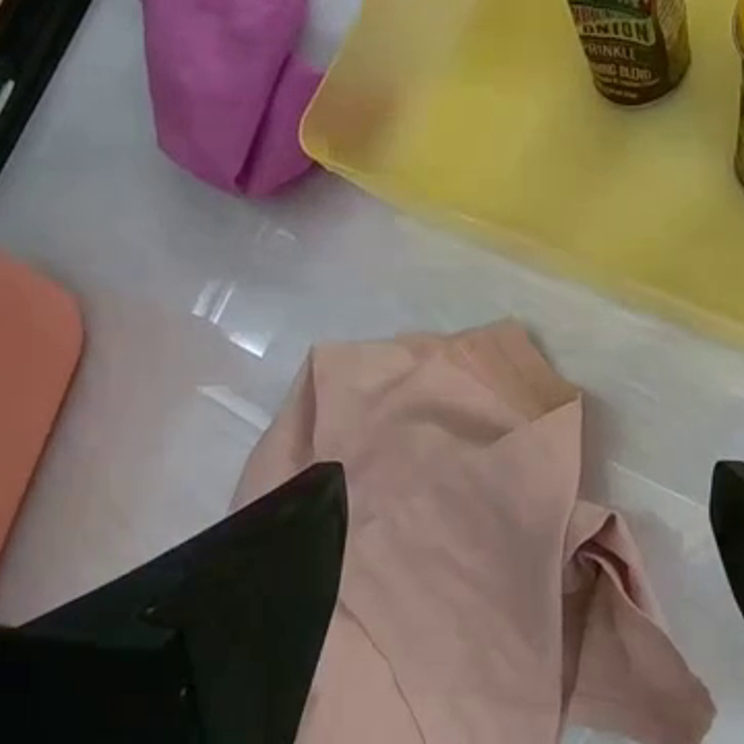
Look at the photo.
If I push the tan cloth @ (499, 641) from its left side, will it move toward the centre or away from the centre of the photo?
away from the centre
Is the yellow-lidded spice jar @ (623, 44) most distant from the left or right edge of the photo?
left
